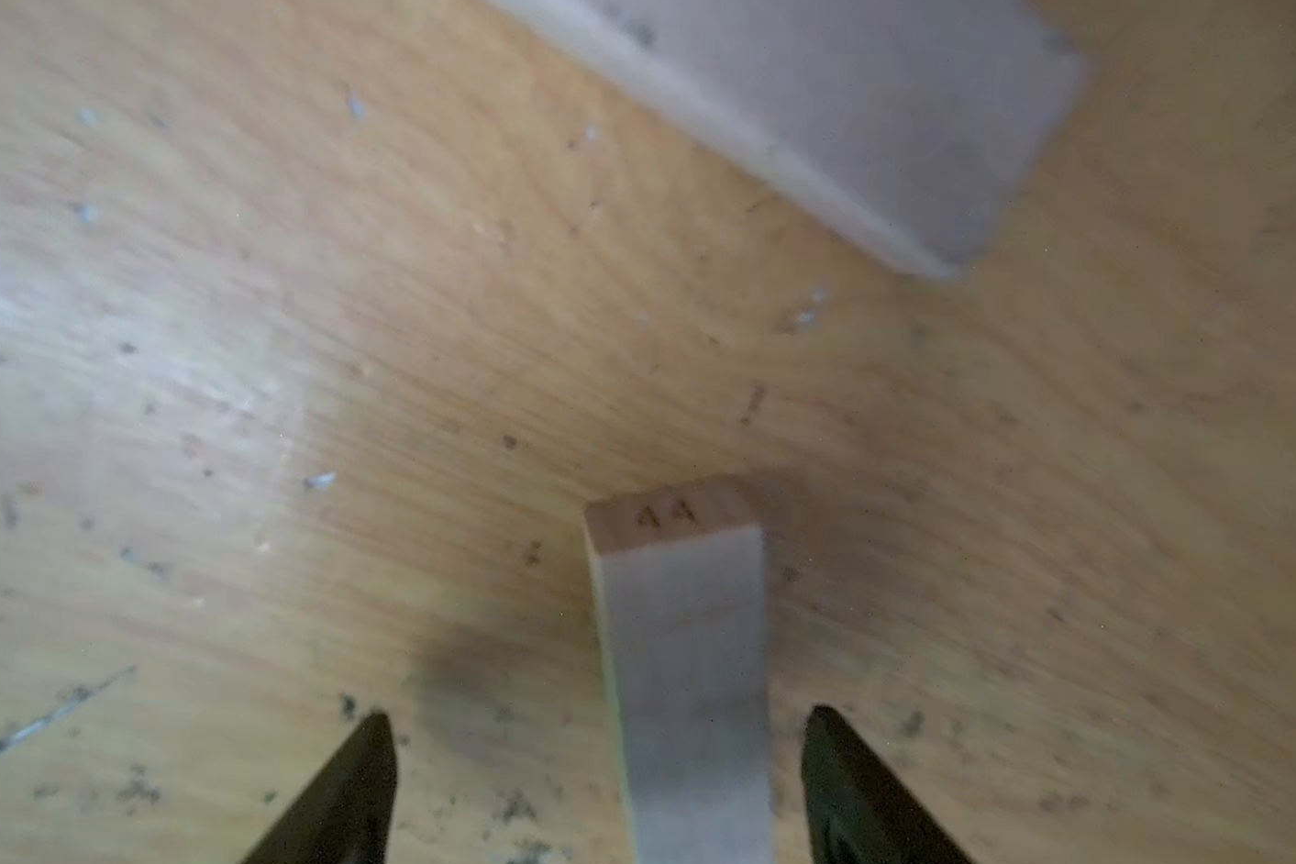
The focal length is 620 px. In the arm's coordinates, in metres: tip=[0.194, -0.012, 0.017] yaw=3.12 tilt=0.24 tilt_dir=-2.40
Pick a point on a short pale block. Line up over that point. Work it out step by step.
Short pale block: pixel (684, 706)
Going straight down, the gripper lands at: (575, 693)
Gap right in the image ≈ 0.015 m
Gap up in the image ≈ 0.007 m, ignoring height (the point only appears below the landing spot because of the viewpoint)
Image right, in the arm's axes = (cos(yaw), sin(yaw)) = (cos(3.12), sin(3.12)) = (-1.000, 0.022)
Image up, in the arm's axes = (-sin(yaw), cos(yaw)) = (-0.022, -1.000)
Move = gap right × image right + gap up × image up = 0.015 × (-1.000, 0.022) + 0.007 × (-0.022, -1.000) = (-0.015, -0.007) m
Goal = tip + move = (0.194, -0.012) + (-0.015, -0.007) = (0.179, -0.019) m
Distance to move = √((-0.015)² + (-0.007)²) = 0.017 m
Lined up before moving (within 0.02 m)? 0.017 < 0.02, so yes
